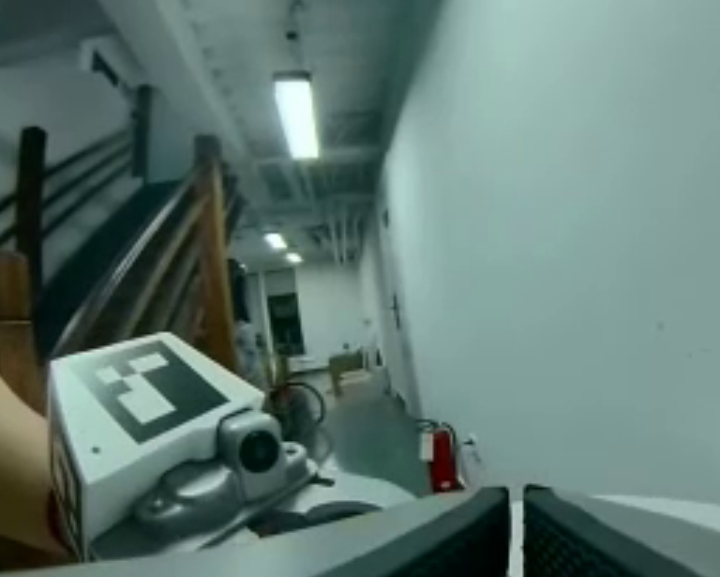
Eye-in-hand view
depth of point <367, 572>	7 cm
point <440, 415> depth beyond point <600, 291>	160 cm
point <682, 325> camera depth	45 cm
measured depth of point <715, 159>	36 cm
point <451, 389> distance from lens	192 cm
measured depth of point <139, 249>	178 cm
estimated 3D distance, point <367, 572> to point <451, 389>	194 cm
